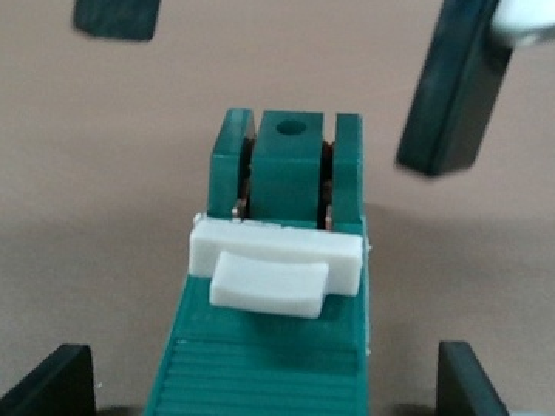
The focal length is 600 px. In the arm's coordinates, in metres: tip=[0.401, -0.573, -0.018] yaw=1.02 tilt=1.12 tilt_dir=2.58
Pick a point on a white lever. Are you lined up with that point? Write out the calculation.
White lever: pixel (271, 269)
Spot straight below the gripper: (262, 378)
Offset right in the image ~ 0.004 m
Offset up in the image ~ -0.014 m, ignoring height (the point only appears above the landing spot because of the viewpoint)
Image right, in the arm's axes = (cos(yaw), sin(yaw)) = (cos(1.02), sin(1.02)) = (0.523, 0.852)
Image up, in the arm's axes = (-sin(yaw), cos(yaw)) = (-0.852, 0.523)
Move = offset right * image right + offset up * image up = 0.004 * (0.523, 0.852) + (-0.014) * (-0.852, 0.523) = (0.014, -0.004) m
Goal = tip + move = (0.401, -0.573) + (0.014, -0.004) = (0.415, -0.577) m
Distance to move = sqrt(0.014**2 + (-0.004)**2) = 0.015 m
Lined up (within 0.02 m)? 0.015 < 0.02, so yes
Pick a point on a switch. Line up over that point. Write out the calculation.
Switch: pixel (265, 370)
Spot straight below the gripper: (262, 378)
Offset right in the image ~ 0.003 m
Offset up in the image ~ -0.029 m
Image right, in the arm's axes = (cos(yaw), sin(yaw)) = (cos(1.02), sin(1.02)) = (0.523, 0.852)
Image up, in the arm's axes = (-sin(yaw), cos(yaw)) = (-0.852, 0.523)
Move = offset right * image right + offset up * image up = 0.003 * (0.523, 0.852) + (-0.029) * (-0.852, 0.523) = (0.026, -0.013) m
Goal = tip + move = (0.401, -0.573) + (0.026, -0.013) = (0.427, -0.586) m
Distance to move = sqrt(0.026**2 + (-0.013)**2) = 0.029 m
Lined up to begin with (within 0.02 m)? 0.029 >= 0.02, so no
